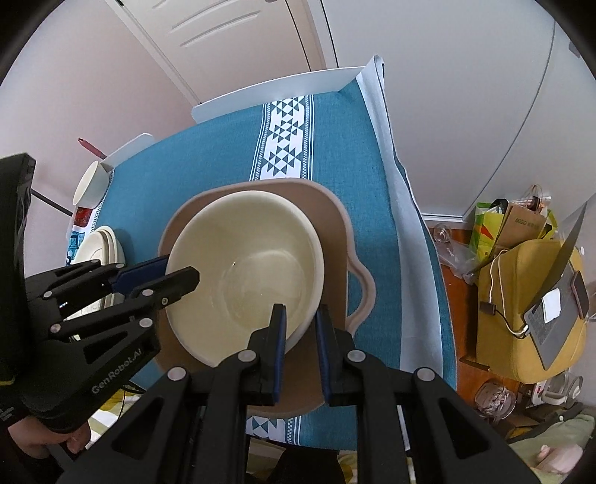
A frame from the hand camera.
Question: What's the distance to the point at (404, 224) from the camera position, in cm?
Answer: 15.3 cm.

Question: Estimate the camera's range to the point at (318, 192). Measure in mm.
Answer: 140 mm.

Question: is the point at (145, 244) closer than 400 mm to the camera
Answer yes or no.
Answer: Yes.

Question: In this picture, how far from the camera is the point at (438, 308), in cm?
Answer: 12.3 cm.

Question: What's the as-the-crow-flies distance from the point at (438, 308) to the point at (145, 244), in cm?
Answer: 33.8 cm.

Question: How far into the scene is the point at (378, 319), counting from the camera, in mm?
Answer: 161 mm.

